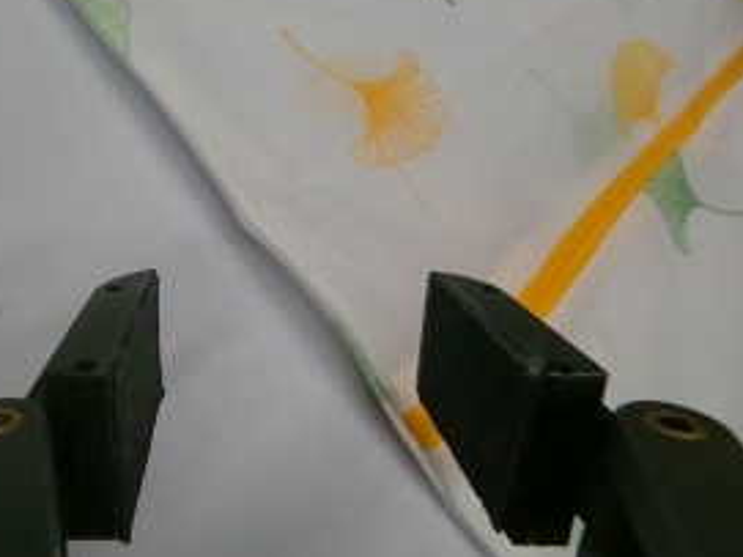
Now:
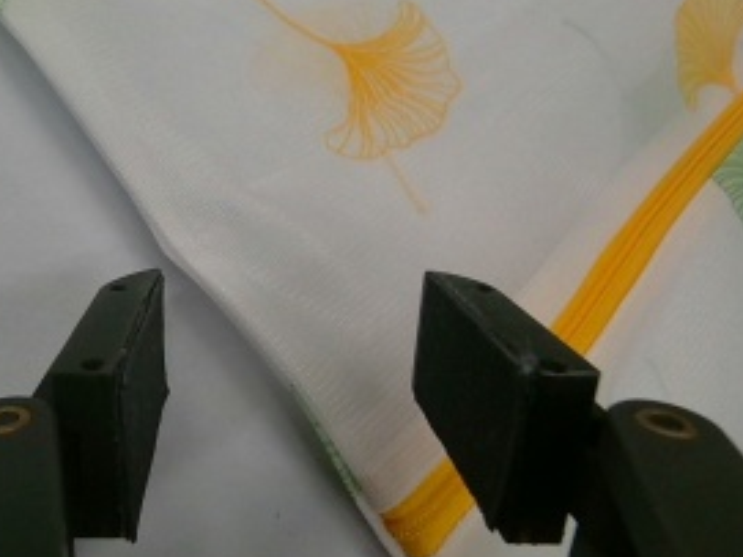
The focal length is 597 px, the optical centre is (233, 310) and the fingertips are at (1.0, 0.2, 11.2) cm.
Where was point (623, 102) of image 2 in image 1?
[573, 131]
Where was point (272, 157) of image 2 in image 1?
[313, 163]
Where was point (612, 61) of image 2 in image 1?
[563, 100]
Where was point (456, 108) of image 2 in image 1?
[445, 131]
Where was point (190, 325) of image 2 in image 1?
[258, 281]
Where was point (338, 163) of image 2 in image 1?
[361, 168]
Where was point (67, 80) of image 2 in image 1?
[167, 103]
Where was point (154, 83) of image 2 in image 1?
[228, 107]
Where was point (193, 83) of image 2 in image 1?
[254, 108]
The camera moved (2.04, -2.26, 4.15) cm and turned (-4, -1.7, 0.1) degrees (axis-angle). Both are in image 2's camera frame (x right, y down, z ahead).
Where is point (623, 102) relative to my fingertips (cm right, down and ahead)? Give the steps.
In image 1: (573, 131)
Lens distortion: small
Corrected for the turn = (573, 131) rotated by (4, 1.7, -0.1) degrees = (605, 80)
Disparity in y = 80 − 102 = -22 px
Pixels from centre = 80 − 310 = -230 px
Depth = (focal length × move down − pixels from centre × move ahead) / disparity = (597 × (-2.26) − (-230) × 4.15) / (-22) = (-1349.22 − (-954.5)) / (-22) = -394.72 / (-22) = 17.9 cm
Right of the camera = (x − centre x) × depth / focal length = (623 − 233) × 17.9 / 597 = 11.7 cm
Down from the camera = (y − centre y) × depth / focal length = (102 − 310) × 17.9 / 597 = -6.2 cm
From the fingertips = (right, down, depth) − fingertips = (11.7, -6.2, 17.9) − (1.0, 0.2, 11.2) = (10.7, -6.4, 6.7) cm
Between the fingers? no
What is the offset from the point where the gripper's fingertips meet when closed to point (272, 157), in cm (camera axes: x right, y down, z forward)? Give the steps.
In image 1: (313, 163)
Lens distortion: small
Corrected for the turn = (313, 163) rotated by (4, 1.7, -0.1) degrees = (333, 117)
Disparity in x = 333 − 272 = 61 px
Pixels from centre = 333 − 233 = 100 px
Depth = (focal length × move right − pixels from centre × move ahead) / disparity = (597 × 2.04 − 100 × 4.15) / 61 = (1217.88 − 415) / 61 = 802.88 / 61 = 13.2 cm
Right of the camera = (x − centre x) × depth / focal length = (272 − 233) × 13.2 / 597 = 0.9 cm
Down from the camera = (y − centre y) × depth / focal length = (157 − 310) × 13.2 / 597 = -3.4 cm
From the fingertips = (right, down, depth) − fingertips = (0.9, -3.4, 13.2) − (1.0, 0.2, 11.2) = (-0.1, -3.6, 2.0) cm
Between the fingers? no
